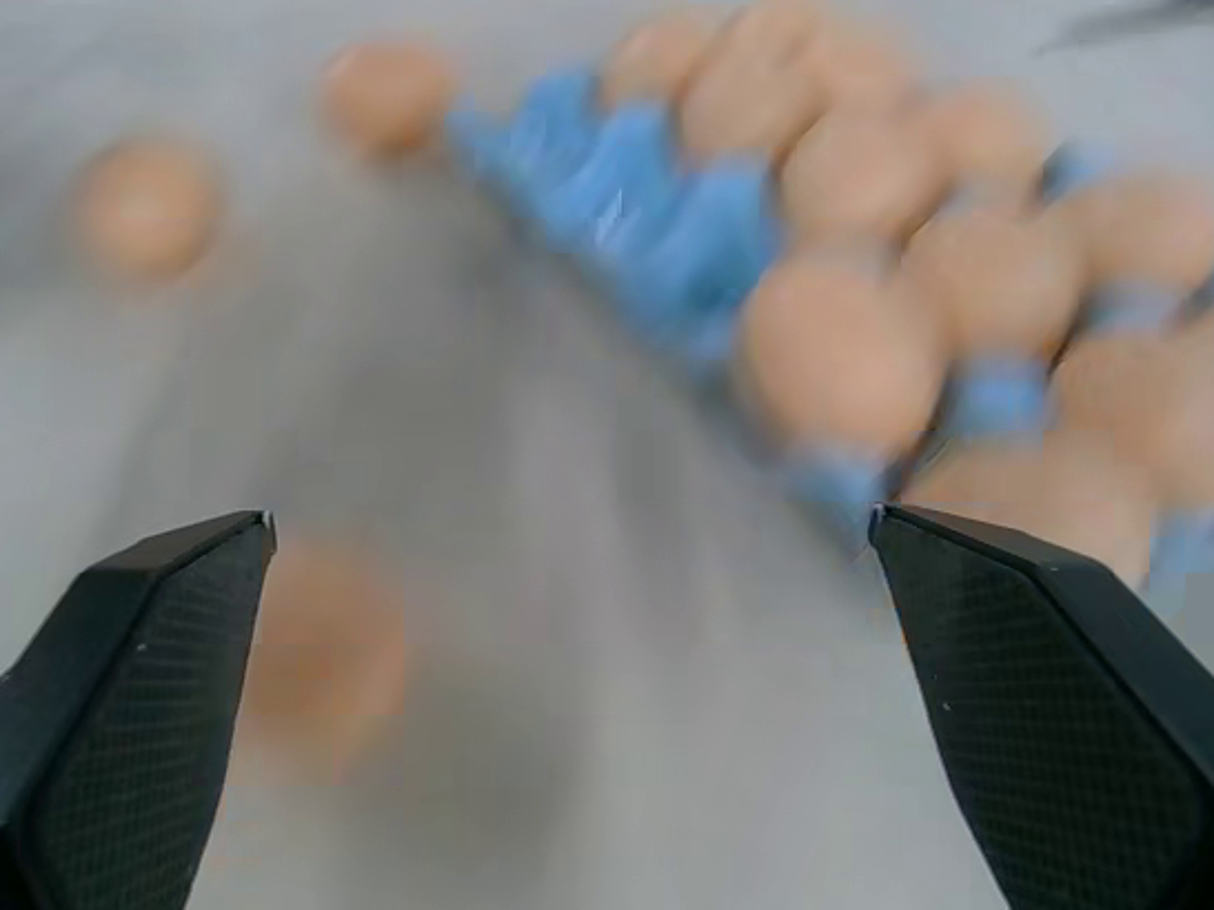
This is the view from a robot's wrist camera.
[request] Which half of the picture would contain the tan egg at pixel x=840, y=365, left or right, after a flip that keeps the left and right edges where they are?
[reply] right
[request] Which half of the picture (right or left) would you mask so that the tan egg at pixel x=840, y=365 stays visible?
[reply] left
